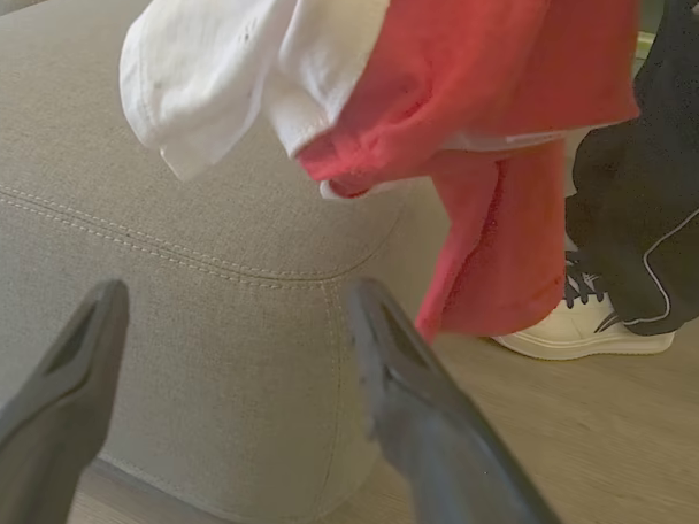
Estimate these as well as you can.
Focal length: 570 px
**Give the depth of point <192, 313> relative to the camera.**
Roughly 346 millimeters from the viewpoint.

**Depth of point <141, 426> from the viewer?**
That's 407 millimeters.

**Tell me the distance between the camera and point <591, 456>.**
Roughly 726 millimeters from the viewpoint.

**Point <152, 243> or point <629, 135>, which one's closer?**
Point <152, 243>, I think.

**Distance from point <204, 345> to point <141, 426>?**
Best guess: 109 millimeters.

**Measure point <192, 313> to point <591, 456>, straight line.**
It comes to 571 millimeters.

**Give me the depth of point <152, 270>.**
Point <152, 270> sits about 345 millimeters away.

